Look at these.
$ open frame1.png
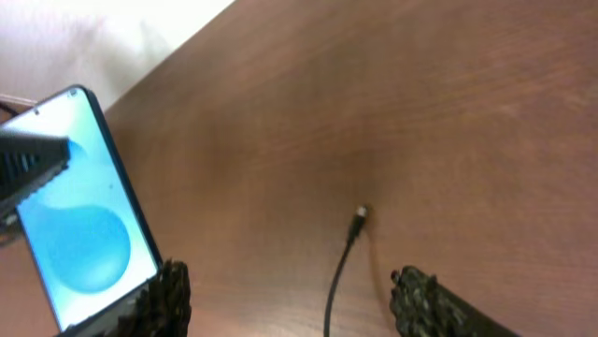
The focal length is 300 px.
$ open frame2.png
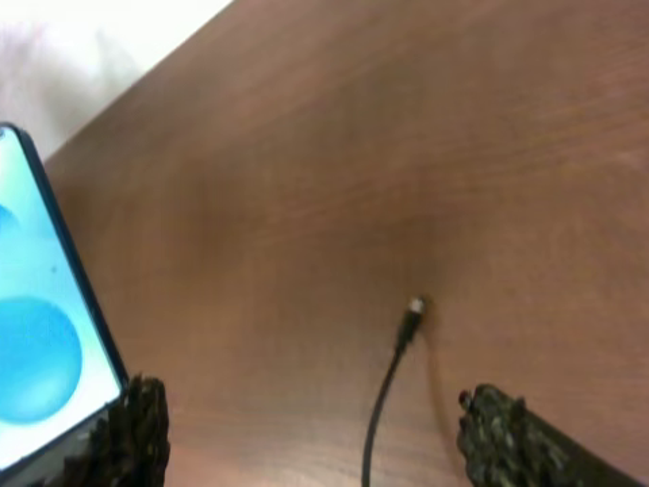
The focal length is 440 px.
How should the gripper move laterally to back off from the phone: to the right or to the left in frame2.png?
right

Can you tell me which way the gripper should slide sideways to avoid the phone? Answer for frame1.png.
right

